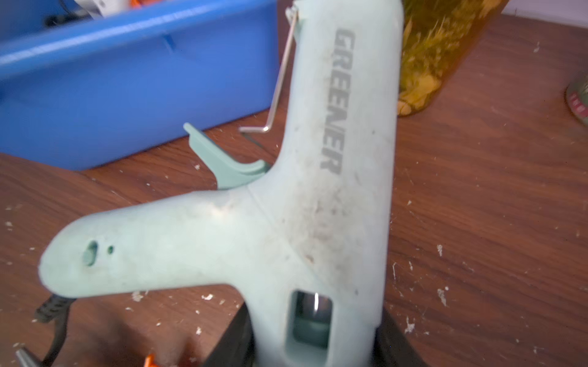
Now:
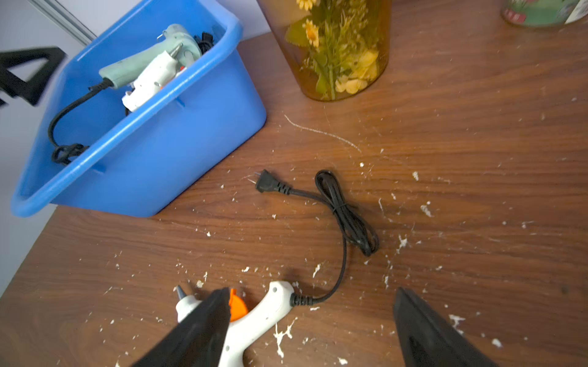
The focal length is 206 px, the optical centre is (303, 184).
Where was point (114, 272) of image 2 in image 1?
[3, 233]
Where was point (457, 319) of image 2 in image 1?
out of view
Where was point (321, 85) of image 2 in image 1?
hidden
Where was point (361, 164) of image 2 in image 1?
hidden
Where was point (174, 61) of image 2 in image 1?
out of view
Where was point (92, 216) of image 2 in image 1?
out of view
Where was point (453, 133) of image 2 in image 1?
[489, 214]
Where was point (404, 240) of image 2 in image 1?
[411, 325]
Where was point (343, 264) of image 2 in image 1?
hidden
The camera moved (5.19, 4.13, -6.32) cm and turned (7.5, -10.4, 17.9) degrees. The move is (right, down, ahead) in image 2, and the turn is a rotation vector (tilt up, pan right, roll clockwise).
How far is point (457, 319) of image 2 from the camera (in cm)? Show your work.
In image 1: out of view, so can't triangulate
Depth ≈ 16.1 cm
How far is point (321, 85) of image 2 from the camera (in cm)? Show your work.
In image 1: hidden, so can't triangulate
Depth ≈ 28.7 cm
